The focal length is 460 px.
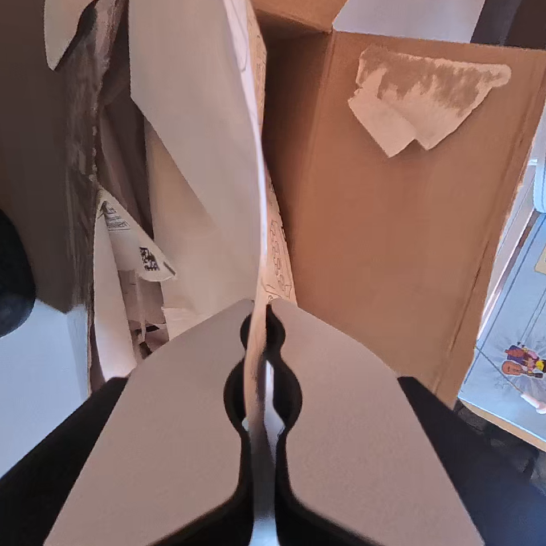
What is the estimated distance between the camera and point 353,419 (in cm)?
8.3

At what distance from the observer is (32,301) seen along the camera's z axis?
397 mm

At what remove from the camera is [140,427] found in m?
0.08

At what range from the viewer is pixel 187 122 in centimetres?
13.0

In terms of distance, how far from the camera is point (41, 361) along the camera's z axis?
0.43 m

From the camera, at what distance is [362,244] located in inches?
7.27

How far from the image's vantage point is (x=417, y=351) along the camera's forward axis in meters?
0.18
